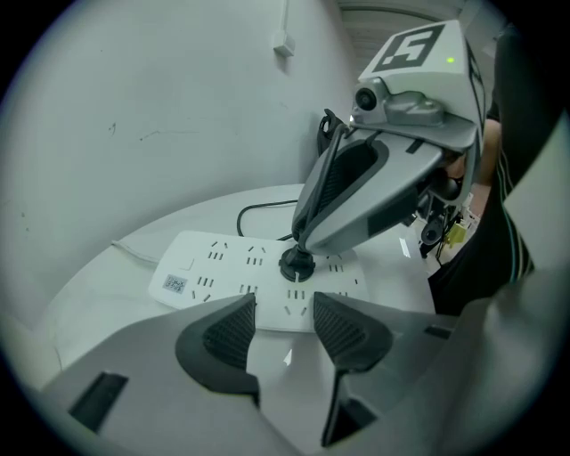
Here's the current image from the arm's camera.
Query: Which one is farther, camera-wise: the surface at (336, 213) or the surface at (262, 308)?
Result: surface at (262, 308)
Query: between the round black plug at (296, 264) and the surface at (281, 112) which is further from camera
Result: surface at (281, 112)
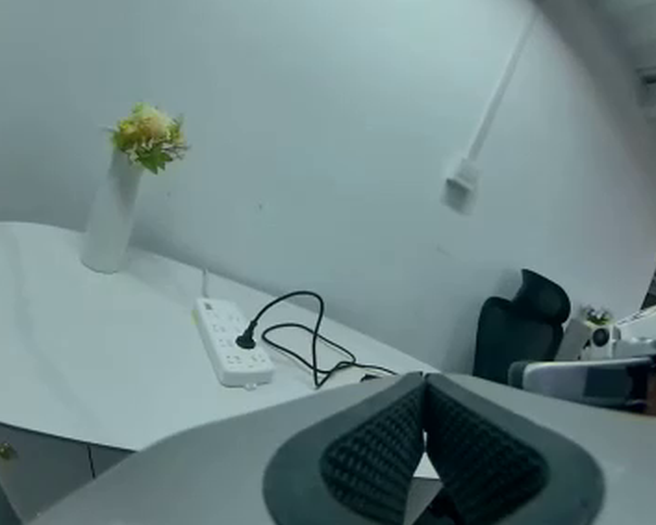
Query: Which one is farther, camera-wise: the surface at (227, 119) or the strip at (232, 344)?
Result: surface at (227, 119)
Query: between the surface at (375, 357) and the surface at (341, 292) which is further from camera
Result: surface at (341, 292)
